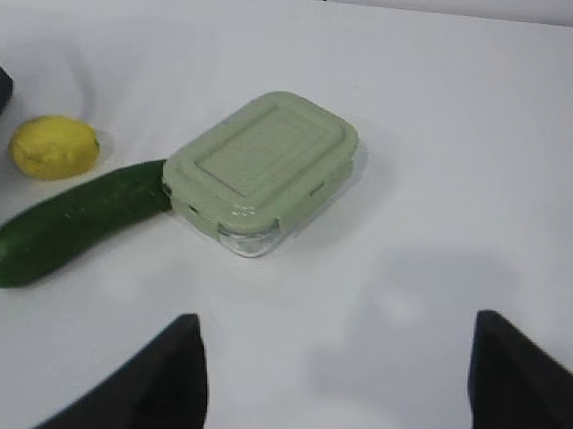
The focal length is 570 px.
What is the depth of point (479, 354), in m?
0.11
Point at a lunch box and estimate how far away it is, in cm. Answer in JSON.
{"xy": [264, 168], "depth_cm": 41.2}
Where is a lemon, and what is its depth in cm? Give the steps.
Location: (53, 146)
Opposite edges: (54, 116), (54, 179)
Size in pixels = 179 − 116 = 63 px
Real size ≈ 5.1 cm
Depth = focal length × real size / size in pixels = 570 × 5.1 / 63 = 46.1 cm
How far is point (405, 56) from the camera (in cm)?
60.9
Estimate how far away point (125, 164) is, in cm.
49.4
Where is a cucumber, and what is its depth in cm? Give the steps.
Location: (67, 221)
Opposite edges: (58, 194), (88, 250)
Size in pixels = √((88 − 58)² + (250 − 194)²) = 64 px
Real size ≈ 4.5 cm
Depth = focal length × real size / size in pixels = 570 × 4.5 / 64 = 40.1 cm
